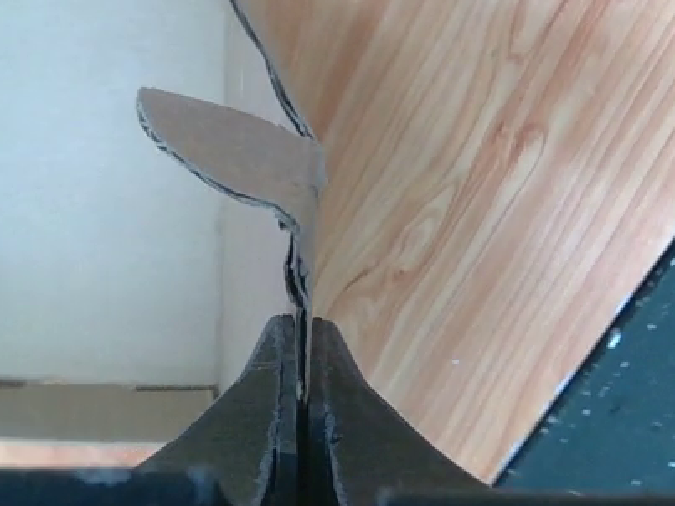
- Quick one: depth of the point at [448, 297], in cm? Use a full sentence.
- The distance between the camera and the point at [448, 297] comes out to 28.0 centimetres.
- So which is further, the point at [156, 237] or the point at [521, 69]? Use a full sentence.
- Seen from the camera, of the point at [156, 237] and the point at [521, 69] the further one is the point at [156, 237].
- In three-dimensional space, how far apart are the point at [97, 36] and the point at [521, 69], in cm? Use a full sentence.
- Between the point at [97, 36] and the point at [521, 69], the distance is 14.9 centimetres.
